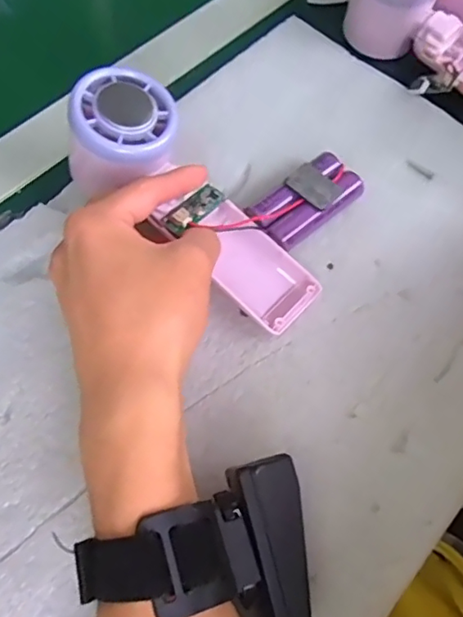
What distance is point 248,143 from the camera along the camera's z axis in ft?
1.141

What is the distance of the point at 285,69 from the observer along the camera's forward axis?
1.227 ft

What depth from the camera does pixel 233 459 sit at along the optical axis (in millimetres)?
260

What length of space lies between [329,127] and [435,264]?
118mm

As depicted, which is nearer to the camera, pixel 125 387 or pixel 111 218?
pixel 125 387

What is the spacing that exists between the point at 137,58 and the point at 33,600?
33.9 centimetres

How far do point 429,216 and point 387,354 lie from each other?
0.323ft

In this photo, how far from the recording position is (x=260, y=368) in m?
0.286

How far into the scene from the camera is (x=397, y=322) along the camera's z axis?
0.299 metres

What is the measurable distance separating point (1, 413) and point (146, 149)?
15.3cm

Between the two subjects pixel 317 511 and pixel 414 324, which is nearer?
pixel 317 511

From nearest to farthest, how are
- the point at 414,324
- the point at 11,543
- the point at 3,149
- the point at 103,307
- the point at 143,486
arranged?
the point at 143,486 < the point at 103,307 < the point at 11,543 < the point at 414,324 < the point at 3,149

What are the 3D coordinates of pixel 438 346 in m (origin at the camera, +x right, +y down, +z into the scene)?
(0.113, 0.021, 0.293)

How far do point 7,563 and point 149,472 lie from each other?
0.326ft

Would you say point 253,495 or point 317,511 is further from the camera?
point 317,511

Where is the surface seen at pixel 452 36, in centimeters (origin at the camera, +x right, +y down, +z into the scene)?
(14.9, -18.3, 36.4)

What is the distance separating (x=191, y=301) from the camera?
231 mm

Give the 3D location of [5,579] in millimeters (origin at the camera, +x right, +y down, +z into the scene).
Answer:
(-100, 120, 237)

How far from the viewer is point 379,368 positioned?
0.288 meters

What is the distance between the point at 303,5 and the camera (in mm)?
412

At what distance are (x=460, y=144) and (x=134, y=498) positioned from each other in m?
0.300

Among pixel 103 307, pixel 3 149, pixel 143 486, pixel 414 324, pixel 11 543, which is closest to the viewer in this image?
pixel 143 486

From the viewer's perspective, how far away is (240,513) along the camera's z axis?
0.725 ft
